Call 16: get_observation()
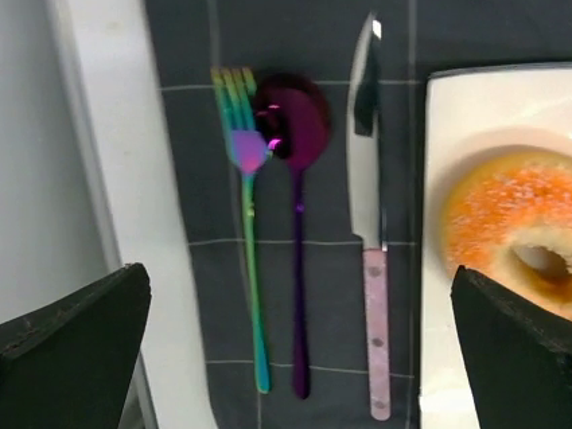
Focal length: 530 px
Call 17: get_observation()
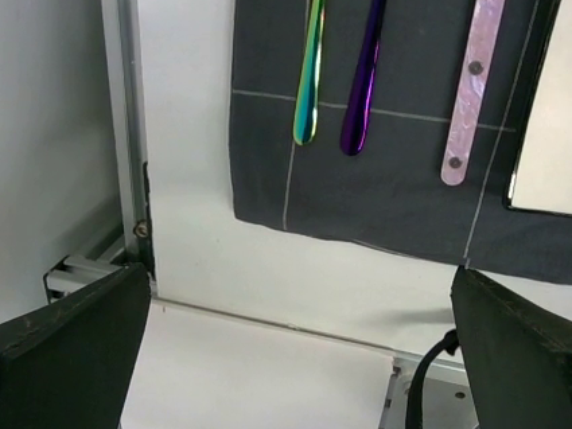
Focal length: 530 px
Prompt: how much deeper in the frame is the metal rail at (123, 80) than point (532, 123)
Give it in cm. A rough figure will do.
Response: 11 centimetres

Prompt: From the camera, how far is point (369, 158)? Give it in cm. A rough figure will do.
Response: 27 centimetres

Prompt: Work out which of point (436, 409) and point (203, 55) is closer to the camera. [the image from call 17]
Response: point (203, 55)

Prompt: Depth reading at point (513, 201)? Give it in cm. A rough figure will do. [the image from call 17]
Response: 23 centimetres

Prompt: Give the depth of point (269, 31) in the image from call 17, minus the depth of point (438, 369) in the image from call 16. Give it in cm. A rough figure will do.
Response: -4 centimetres

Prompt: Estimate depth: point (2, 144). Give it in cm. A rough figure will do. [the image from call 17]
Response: 34 centimetres

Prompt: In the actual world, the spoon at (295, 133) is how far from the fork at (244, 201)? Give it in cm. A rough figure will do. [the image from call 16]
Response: 6 centimetres

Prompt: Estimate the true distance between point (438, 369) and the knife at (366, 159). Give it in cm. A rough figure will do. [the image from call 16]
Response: 13 centimetres

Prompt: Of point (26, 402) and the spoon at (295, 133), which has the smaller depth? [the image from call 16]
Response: point (26, 402)

